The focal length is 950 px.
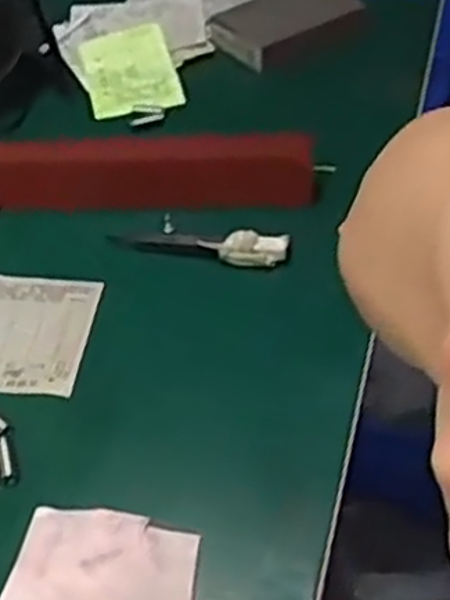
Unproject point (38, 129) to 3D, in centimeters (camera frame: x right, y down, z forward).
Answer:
(-14.0, -12.7, 70.8)

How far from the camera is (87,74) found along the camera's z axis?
0.73m

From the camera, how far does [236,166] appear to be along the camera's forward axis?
1.894 ft

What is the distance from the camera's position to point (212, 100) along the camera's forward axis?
702 mm

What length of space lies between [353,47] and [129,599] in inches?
18.14

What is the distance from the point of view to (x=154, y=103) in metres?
0.69

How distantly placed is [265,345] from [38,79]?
350 mm

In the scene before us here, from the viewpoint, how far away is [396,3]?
2.434 ft

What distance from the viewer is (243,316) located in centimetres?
52.7

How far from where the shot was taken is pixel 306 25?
696 mm

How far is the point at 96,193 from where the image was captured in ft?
1.96

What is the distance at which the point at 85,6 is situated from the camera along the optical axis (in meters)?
0.78

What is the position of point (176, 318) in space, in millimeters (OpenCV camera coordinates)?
(-28, 10, 536)

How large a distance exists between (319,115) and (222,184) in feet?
0.52

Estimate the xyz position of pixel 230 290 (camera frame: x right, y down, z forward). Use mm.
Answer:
(3, -5, 543)

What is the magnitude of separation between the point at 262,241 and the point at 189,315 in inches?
2.34
